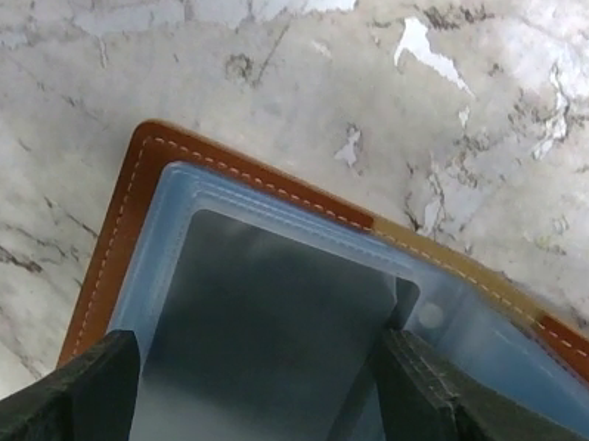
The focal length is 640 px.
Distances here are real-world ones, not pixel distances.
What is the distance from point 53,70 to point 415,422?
11.3 cm

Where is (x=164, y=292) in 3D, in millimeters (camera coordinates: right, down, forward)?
(-31, 17, 151)

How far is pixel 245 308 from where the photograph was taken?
150 mm

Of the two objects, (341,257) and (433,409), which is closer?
(433,409)

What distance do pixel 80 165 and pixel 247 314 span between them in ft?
0.180

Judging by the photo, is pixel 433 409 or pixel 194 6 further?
pixel 194 6

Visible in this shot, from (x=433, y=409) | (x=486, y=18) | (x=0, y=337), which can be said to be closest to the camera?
(x=433, y=409)

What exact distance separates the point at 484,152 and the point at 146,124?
77mm

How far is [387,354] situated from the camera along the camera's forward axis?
13.7 cm

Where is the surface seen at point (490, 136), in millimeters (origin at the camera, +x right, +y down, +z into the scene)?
(42, -18, 138)

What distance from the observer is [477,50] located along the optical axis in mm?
135

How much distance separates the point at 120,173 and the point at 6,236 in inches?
1.51

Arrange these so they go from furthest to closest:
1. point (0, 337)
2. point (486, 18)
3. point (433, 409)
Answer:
point (0, 337) → point (486, 18) → point (433, 409)

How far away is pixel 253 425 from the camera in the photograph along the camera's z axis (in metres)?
0.161

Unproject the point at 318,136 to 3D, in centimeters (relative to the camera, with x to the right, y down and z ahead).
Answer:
(0.5, -1.9, 14.5)

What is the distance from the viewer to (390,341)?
13.8 centimetres

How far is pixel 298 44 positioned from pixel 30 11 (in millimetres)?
63

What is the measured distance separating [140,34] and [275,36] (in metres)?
0.031

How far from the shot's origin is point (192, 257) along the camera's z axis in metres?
0.148

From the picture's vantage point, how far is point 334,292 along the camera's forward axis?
0.483 feet

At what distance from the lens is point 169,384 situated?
0.158 meters

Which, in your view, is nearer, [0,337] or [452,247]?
[452,247]

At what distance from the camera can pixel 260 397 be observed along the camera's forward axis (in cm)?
15.8
